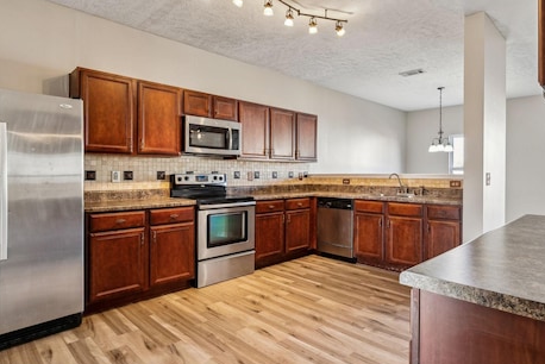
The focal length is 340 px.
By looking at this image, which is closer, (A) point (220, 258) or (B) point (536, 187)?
(A) point (220, 258)

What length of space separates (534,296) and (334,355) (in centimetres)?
170

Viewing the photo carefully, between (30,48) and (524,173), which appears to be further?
(524,173)

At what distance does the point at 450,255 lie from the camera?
1.07 meters

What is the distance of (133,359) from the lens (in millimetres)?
2155

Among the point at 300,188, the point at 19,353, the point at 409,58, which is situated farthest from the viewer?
the point at 300,188

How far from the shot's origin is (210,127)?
12.6ft

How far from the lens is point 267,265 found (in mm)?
4159

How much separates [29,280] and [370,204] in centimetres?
336

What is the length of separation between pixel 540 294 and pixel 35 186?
111 inches

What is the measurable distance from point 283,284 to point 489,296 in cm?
289

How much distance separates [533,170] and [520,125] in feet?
2.92

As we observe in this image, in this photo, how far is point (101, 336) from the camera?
2.48m

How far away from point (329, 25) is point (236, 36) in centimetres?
101

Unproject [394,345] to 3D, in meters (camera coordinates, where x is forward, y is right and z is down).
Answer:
(2.27, 0.82, 1.10)

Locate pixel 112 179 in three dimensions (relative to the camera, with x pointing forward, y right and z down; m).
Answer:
(3.44, -1.59, -0.03)

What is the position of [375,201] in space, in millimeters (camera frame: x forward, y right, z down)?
(4038, 1244, 235)

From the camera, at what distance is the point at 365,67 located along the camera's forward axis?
15.5 ft

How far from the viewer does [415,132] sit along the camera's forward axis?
782cm

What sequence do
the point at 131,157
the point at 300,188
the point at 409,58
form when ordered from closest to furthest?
the point at 131,157
the point at 409,58
the point at 300,188

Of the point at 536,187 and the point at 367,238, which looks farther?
the point at 536,187

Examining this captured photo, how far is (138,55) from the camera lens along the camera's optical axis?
11.9ft

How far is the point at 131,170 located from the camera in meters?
3.57
